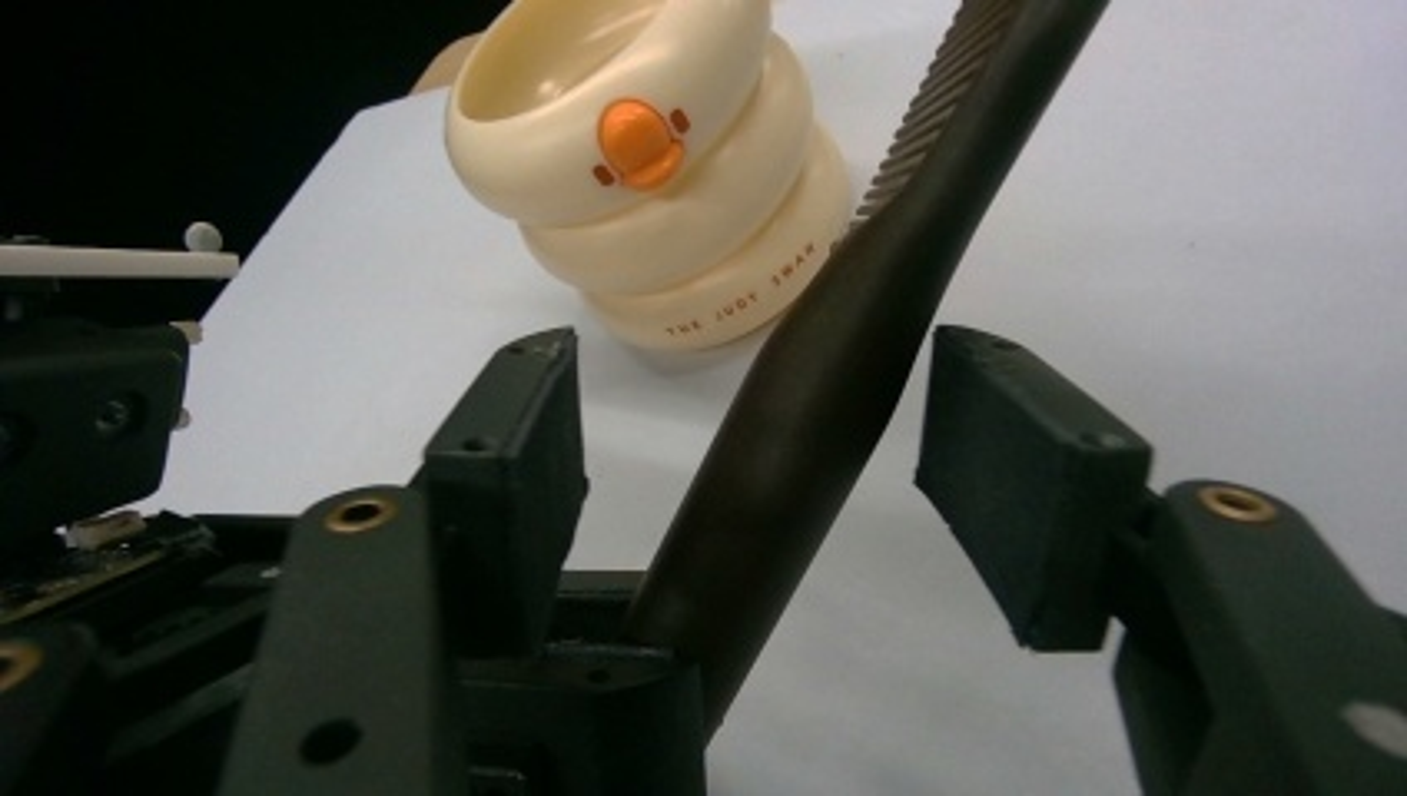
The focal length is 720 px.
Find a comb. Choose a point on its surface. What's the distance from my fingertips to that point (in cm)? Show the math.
Where the fingertips would meet: pixel (759, 439), depth ≈ 11.2 cm
Comb: pixel (827, 376), depth ≈ 9.3 cm
Forward = object depth - fingertip depth = 9.3 - 11.2 = -1.9 cm
Right of the fingertips ≈ 0.7 cm
Down from the fingertips ≈ -0.9 cm
Straight-line distance = √(forward² + right² + down²) = √((-1.9)² + 0.7² + (-0.9)²) = 2.2 cm
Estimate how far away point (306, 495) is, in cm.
31.8
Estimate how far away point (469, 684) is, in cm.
7.1
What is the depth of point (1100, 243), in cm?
19.9
